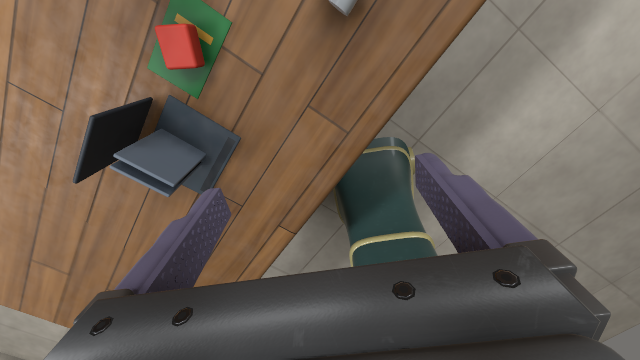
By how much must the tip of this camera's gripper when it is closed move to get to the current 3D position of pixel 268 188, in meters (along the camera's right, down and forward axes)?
(-0.105, 0.014, 0.393)

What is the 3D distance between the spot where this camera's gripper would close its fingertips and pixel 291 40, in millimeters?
352

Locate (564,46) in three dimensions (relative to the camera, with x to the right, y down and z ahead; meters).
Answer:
(1.059, -0.578, 1.141)

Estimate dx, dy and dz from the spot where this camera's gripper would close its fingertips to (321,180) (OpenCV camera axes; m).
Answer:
(0.005, -0.003, 0.383)

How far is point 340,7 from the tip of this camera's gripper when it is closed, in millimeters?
329

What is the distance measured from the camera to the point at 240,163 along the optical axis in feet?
1.71

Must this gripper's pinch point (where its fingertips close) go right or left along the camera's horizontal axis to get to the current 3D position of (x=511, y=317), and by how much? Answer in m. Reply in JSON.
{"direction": "right", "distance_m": 0.036}

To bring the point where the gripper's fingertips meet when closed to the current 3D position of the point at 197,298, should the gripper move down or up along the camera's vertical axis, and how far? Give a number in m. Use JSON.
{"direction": "down", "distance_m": 0.025}

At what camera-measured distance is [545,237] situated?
5.335 ft

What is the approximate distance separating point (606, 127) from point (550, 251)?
185.3 cm

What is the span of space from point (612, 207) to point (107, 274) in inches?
93.83

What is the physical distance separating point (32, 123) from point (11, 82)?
0.236 feet

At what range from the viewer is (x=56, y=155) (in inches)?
20.39

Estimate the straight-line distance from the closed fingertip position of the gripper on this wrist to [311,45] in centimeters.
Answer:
34.8

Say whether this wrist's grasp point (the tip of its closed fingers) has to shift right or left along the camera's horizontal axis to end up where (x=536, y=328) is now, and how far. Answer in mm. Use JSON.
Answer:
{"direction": "right", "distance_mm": 38}

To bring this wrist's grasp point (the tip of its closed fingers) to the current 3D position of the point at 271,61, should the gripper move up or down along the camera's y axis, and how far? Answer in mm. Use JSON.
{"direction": "up", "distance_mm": 199}

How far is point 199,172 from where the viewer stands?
0.53m

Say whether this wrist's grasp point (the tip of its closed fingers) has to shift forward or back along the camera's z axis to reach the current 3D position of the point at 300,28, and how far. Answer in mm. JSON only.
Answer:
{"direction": "forward", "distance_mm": 259}

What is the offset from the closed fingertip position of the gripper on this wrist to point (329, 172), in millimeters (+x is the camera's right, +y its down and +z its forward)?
(21, -19, 374)

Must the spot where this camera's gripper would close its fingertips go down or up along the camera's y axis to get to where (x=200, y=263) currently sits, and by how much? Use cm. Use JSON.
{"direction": "down", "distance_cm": 3.5}
